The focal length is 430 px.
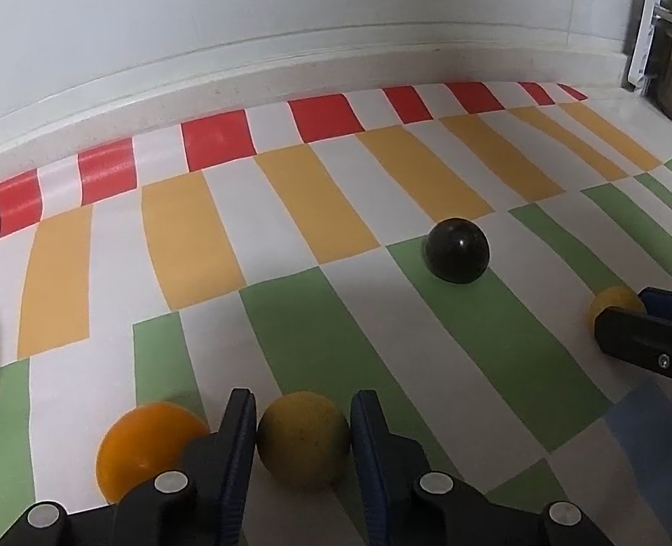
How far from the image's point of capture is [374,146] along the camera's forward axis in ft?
0.874

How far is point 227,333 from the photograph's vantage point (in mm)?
161

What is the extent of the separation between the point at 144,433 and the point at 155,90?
22.4 cm

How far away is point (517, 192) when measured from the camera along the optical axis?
235mm

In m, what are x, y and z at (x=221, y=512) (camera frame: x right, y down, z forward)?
(-0.020, 0.044, 0.068)

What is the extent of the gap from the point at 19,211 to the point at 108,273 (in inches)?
4.14

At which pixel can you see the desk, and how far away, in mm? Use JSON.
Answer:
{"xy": [518, 321], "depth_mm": 167}

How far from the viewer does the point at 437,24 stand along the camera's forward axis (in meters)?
0.307

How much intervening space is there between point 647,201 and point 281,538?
296 millimetres

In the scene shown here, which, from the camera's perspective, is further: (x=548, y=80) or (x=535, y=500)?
(x=548, y=80)

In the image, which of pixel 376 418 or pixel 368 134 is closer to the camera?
pixel 376 418

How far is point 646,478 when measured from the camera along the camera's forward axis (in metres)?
0.114

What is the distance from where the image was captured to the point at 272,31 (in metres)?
0.260

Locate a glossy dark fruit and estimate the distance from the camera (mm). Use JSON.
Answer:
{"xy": [456, 249], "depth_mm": 171}

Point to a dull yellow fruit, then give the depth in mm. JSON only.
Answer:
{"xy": [303, 439], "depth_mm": 108}

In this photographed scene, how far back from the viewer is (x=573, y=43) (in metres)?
0.374

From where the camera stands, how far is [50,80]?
209 millimetres

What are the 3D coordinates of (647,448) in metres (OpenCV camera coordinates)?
(0.120, 0.064, 0.122)

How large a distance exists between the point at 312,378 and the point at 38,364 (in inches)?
4.57
